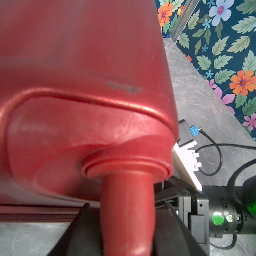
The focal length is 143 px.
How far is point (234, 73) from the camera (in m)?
0.54
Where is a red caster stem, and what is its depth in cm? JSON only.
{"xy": [126, 199], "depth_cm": 5.8}
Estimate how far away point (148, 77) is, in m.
0.07
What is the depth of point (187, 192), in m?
0.17
